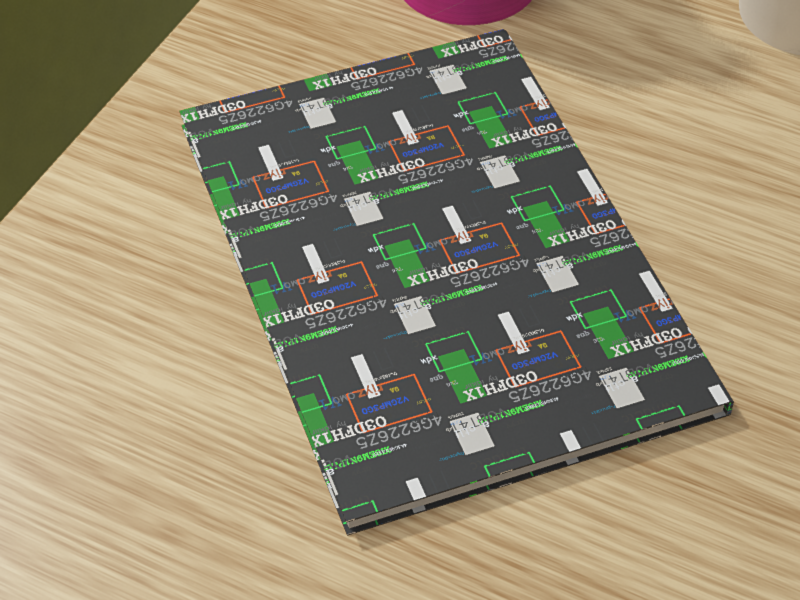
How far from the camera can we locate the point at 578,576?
573 millimetres

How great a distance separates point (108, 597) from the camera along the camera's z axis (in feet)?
1.87

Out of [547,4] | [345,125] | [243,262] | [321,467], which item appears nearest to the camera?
[321,467]

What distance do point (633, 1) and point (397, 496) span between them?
0.29m

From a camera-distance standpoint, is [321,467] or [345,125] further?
[345,125]

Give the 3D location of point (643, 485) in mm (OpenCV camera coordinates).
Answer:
(85, 65, 597)

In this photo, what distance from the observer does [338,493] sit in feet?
1.92

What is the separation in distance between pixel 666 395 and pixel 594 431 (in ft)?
0.10

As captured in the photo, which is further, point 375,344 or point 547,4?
point 547,4

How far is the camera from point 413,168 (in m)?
0.69

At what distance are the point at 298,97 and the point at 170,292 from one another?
0.359ft

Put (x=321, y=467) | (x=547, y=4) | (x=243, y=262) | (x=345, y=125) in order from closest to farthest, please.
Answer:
1. (x=321, y=467)
2. (x=243, y=262)
3. (x=345, y=125)
4. (x=547, y=4)

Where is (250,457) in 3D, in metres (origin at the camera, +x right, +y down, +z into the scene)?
(-0.053, 0.056, 0.606)

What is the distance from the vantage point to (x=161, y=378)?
62.9 centimetres

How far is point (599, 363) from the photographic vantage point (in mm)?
620

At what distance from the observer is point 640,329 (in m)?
0.63

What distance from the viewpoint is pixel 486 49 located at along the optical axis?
73.0 centimetres

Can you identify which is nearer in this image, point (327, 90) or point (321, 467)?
point (321, 467)

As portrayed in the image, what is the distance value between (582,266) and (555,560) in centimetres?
12.6

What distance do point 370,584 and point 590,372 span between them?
0.12 metres

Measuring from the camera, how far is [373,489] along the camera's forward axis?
0.58 m

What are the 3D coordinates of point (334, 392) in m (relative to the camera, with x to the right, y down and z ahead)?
(-0.024, 0.033, 0.612)

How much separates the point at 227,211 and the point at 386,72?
0.10 metres
